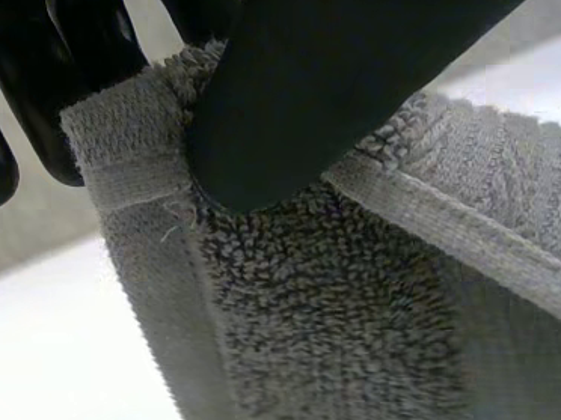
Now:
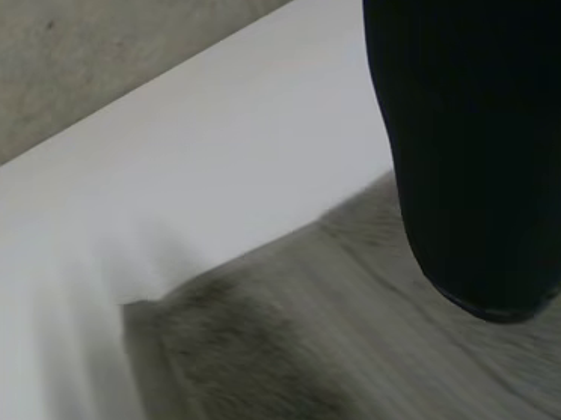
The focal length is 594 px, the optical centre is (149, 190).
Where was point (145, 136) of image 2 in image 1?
[82, 284]
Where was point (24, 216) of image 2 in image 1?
out of view
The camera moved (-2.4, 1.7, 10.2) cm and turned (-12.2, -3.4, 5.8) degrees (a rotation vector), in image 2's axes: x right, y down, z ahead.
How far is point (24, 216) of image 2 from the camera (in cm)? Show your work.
Same point in image 1: out of view, so can't triangulate
Depth by eye ≈ 47.7 cm
